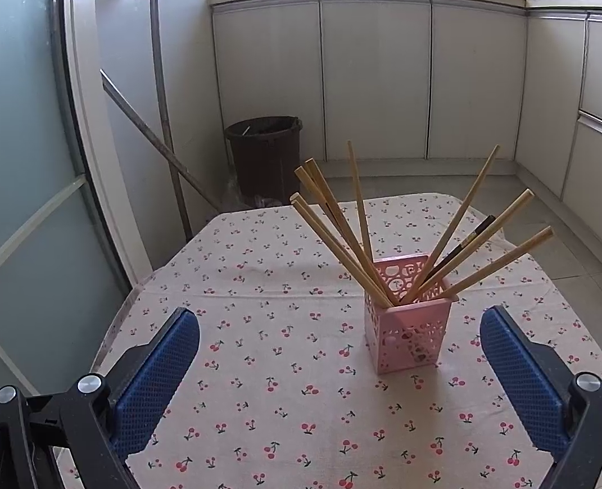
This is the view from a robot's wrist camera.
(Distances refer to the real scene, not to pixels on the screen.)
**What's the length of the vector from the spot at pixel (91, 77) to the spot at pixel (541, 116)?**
My estimate is 133.2cm.

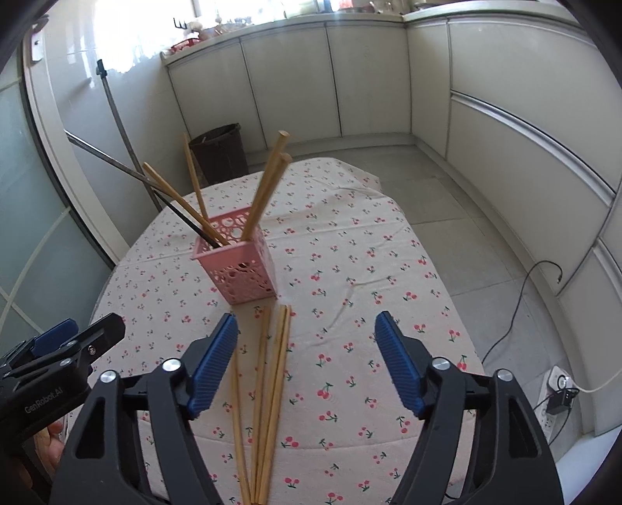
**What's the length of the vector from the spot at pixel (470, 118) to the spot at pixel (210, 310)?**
My estimate is 94.7cm.

